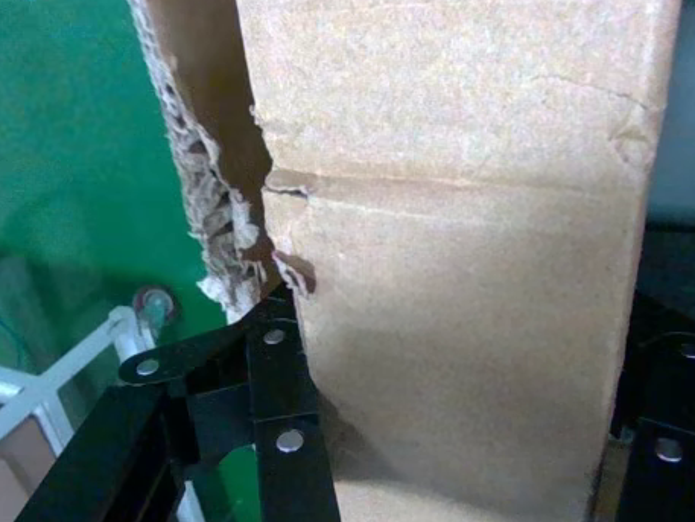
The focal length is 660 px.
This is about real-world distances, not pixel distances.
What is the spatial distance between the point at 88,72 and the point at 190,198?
1.382 m

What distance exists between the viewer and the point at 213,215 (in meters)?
0.163

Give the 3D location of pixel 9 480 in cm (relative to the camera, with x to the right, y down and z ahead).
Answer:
(-59.5, 38.6, 120.4)

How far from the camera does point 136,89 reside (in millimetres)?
1359

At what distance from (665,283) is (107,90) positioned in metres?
1.316

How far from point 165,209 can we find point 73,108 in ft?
0.951

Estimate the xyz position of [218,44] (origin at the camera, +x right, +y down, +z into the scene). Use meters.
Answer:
(-0.028, -0.048, 0.146)

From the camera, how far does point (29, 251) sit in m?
1.859

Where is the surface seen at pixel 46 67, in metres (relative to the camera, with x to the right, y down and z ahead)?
(-0.645, -0.416, 1.435)

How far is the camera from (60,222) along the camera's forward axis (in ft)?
5.658

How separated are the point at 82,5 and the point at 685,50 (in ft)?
4.160

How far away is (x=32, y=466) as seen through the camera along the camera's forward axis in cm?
125.9

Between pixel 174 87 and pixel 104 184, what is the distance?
1526 millimetres

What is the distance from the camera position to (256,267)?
0.578 feet

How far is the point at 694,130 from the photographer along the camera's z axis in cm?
31.9

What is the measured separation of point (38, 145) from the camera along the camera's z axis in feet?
5.206

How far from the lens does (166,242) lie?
1.588 m
